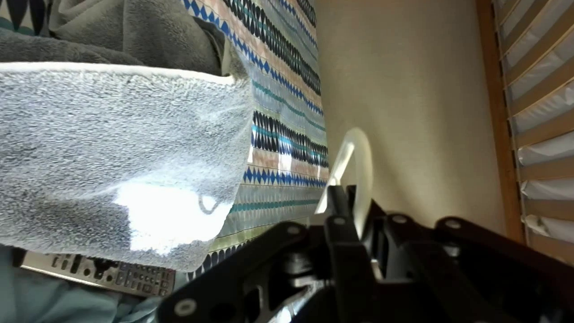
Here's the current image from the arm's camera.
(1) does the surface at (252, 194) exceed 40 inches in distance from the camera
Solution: No.
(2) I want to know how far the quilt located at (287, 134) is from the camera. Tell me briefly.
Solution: 38.5 inches.
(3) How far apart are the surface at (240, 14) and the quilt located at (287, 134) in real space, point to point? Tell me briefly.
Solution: Straight line: 13.9 inches.
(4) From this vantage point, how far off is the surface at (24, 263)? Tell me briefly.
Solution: 10.9 inches or so.
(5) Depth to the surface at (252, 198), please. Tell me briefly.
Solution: 28.8 inches, roughly.
